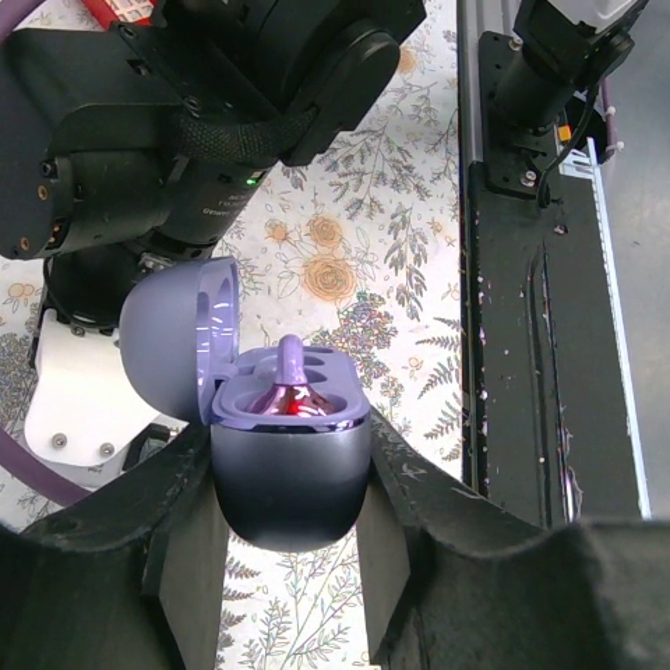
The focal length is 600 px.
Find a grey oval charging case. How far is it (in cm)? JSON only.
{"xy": [292, 461], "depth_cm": 9.3}
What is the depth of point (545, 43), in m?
0.47
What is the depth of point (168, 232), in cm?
25.3
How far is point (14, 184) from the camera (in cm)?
18.2
